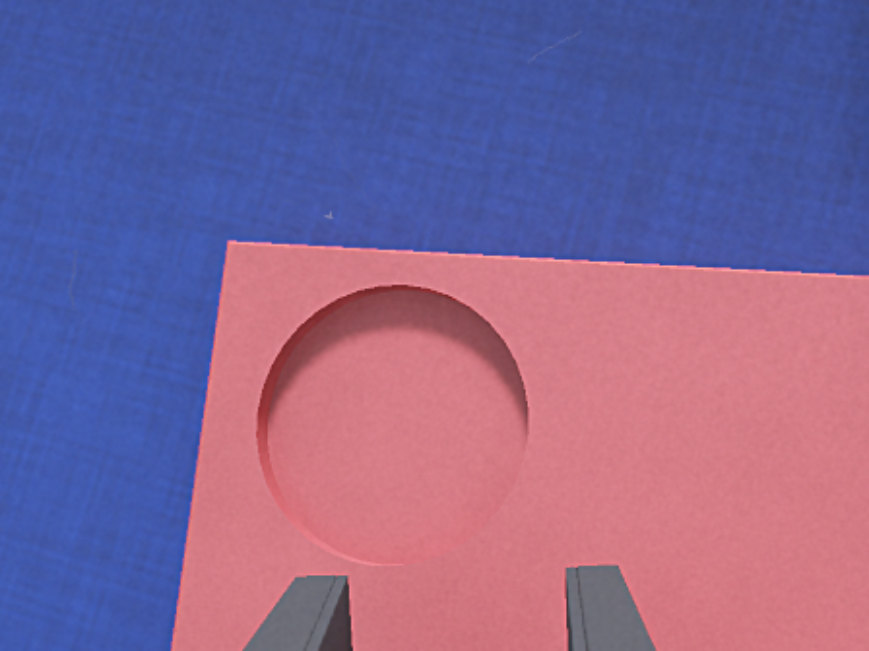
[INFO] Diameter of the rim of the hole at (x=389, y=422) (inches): 1.8 inches
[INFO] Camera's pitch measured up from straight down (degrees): 17°
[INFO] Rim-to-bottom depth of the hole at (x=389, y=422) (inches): 0.2 inches
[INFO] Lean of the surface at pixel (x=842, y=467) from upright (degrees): 90°
